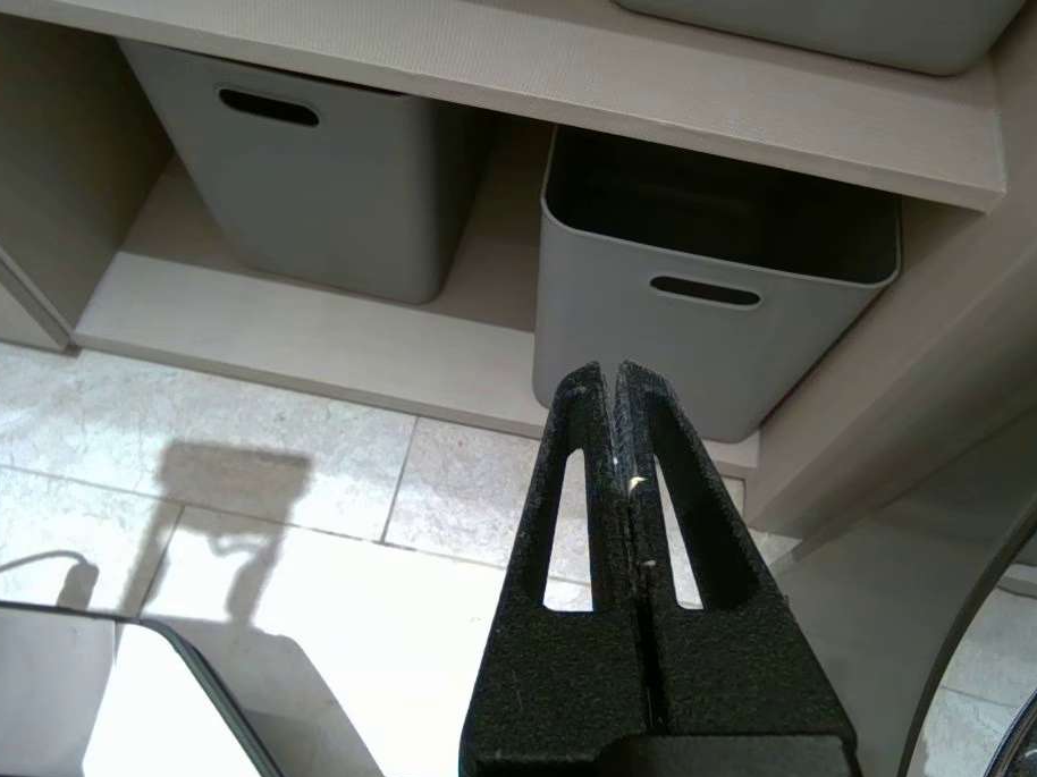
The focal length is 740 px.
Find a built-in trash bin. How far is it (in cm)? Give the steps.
Position in the image: (666, 259)
Edge pixels: (541, 262), (847, 325)
Span in pixels = √((847 - 541)² + (325 - 262)²) = 312 px
True span ≈ 22.8 cm
Depth = focal length · true span / span in pixels = 740 · 22.8 / 312 = 54.1 cm
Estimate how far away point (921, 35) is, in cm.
40.3
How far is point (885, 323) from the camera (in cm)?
51.7
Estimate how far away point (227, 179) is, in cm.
65.6
